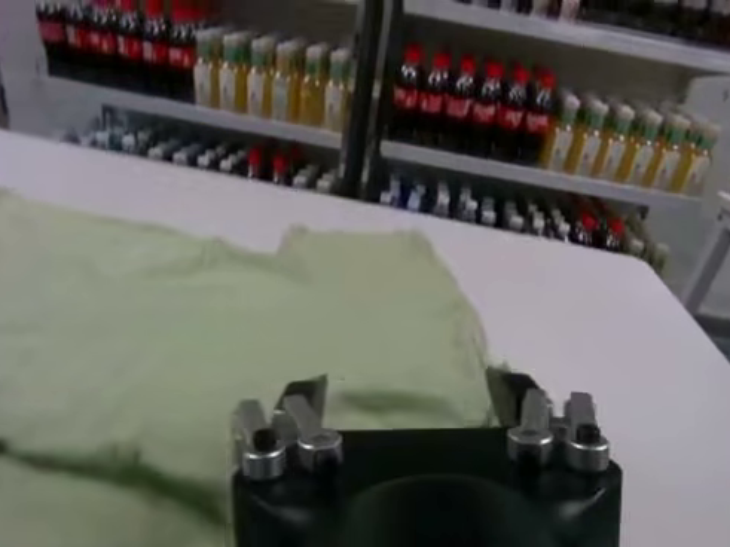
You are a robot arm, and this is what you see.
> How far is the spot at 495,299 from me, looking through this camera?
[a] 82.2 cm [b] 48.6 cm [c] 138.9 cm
[b] 48.6 cm
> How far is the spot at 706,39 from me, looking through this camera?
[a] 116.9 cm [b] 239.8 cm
[a] 116.9 cm
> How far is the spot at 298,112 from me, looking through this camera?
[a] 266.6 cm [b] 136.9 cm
[b] 136.9 cm
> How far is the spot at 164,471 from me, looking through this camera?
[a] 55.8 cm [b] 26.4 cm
[b] 26.4 cm
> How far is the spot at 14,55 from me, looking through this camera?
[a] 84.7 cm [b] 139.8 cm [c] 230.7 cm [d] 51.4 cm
[b] 139.8 cm
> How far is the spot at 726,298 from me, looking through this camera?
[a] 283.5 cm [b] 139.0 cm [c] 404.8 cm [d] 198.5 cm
[d] 198.5 cm
